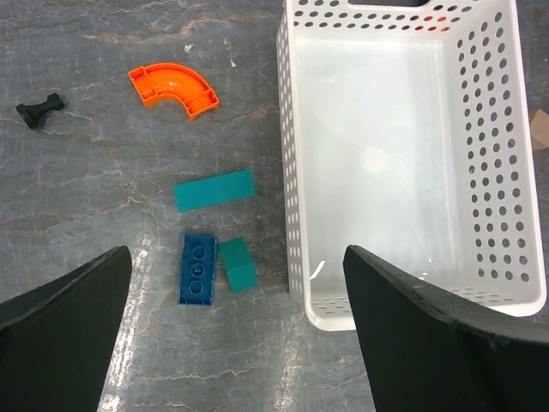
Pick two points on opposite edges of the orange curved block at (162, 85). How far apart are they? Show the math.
Physical size ≈ 8.8 cm
Endpoints: (129, 75), (219, 103)
Apparent size = sqrt((219 - 129)^2 + (103 - 75)^2) = 94 px
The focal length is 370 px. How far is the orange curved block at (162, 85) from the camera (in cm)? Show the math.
Depth = focal length * physical size / apparent size = 370 * 8.8 / 94 = 34.6 cm
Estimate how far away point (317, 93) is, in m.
0.382
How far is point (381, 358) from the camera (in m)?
0.110
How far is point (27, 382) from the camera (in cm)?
7.6
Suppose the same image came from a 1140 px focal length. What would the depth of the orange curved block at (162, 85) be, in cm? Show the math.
Depth = focal length * physical size / apparent size = 1140 * 8.8 / 94 = 106.7 cm
